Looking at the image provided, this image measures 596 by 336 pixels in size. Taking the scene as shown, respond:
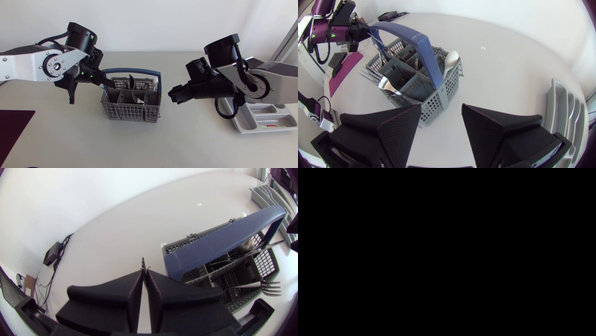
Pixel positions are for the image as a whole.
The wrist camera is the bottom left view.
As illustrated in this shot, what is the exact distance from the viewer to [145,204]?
483 mm

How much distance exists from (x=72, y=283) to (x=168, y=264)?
1.616ft

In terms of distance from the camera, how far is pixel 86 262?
0.417m

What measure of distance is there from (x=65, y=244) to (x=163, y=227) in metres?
0.651

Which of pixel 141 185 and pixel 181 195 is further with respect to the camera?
pixel 141 185

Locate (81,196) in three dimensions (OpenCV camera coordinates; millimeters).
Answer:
(-354, -266, 475)

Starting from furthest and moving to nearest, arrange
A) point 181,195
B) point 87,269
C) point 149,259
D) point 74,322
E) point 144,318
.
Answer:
point 181,195
point 87,269
point 149,259
point 144,318
point 74,322

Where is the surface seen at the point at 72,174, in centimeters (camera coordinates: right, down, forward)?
(-37.5, -35.7, 35.8)

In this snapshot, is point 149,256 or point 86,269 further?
point 86,269

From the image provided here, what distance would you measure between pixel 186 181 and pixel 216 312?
0.629 m

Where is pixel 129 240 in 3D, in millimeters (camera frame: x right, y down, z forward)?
(-56, -15, 391)

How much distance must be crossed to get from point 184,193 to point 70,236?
2.544ft

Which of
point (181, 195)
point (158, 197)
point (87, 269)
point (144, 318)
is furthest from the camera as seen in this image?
point (158, 197)

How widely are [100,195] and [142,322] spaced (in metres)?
0.606

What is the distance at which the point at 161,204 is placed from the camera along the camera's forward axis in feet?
1.453

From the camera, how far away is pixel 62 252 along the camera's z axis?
55.3 centimetres

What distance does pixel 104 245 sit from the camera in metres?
0.431

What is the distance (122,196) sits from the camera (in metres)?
0.550

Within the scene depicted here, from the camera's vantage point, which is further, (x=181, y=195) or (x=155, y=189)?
(x=155, y=189)

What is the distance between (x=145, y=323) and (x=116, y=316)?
0.836 ft

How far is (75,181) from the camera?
395 millimetres

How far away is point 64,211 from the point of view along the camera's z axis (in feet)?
1.619

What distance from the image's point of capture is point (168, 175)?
503 mm
